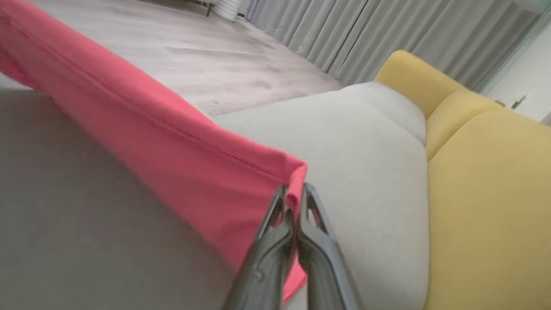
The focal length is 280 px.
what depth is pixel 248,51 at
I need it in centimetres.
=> 260
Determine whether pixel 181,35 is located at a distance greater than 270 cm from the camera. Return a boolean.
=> false
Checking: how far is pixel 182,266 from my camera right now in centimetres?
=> 25
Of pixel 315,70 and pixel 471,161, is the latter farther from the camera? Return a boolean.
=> false
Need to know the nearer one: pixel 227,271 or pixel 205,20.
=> pixel 227,271
